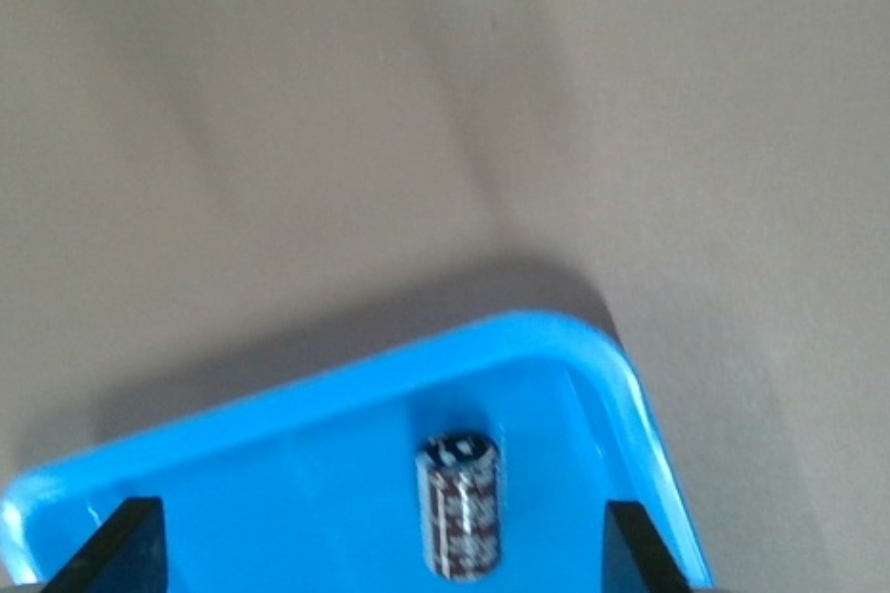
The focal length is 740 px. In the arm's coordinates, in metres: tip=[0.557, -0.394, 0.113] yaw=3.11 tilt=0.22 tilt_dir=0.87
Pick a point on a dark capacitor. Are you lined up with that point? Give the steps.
Dark capacitor: pixel (460, 505)
Spot straight below the gripper: (435, 380)
Gap right in the image ≈ 0.008 m
Gap up in the image ≈ -0.049 m
Image right, in the arm's axes = (cos(yaw), sin(yaw)) = (cos(3.11), sin(3.11)) = (-1.000, 0.032)
Image up, in the arm's axes = (-sin(yaw), cos(yaw)) = (-0.032, -1.000)
Move = gap right × image right + gap up × image up = 0.008 × (-1.000, 0.032) + (-0.049) × (-0.032, -1.000) = (-0.006, 0.049) m
Goal = tip + move = (0.557, -0.394) + (-0.006, 0.049) = (0.551, -0.345) m
Distance to move = √((-0.006)² + 0.049²) = 0.049 m
Lined up (within 0.02 m)? 0.049 ≥ 0.02, so no
